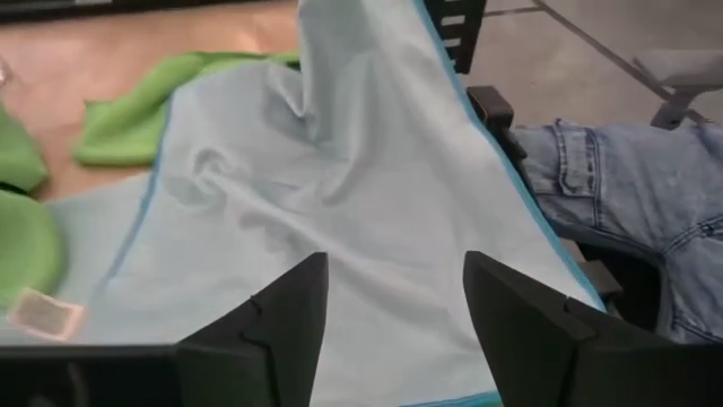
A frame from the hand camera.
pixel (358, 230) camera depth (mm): 267
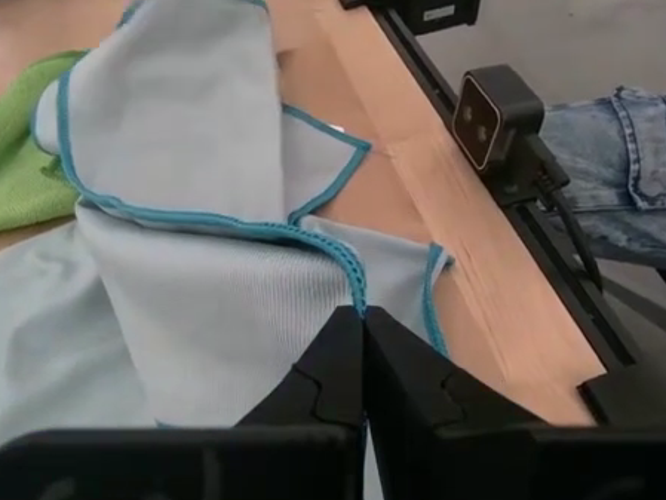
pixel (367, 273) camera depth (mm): 248
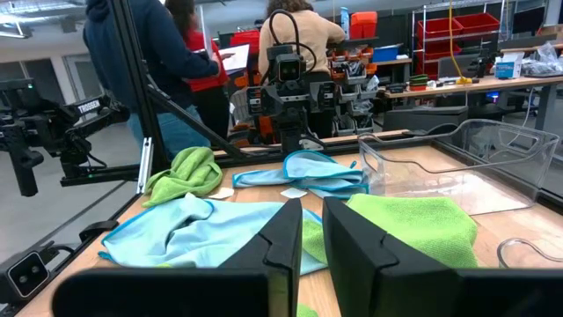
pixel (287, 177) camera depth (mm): 554
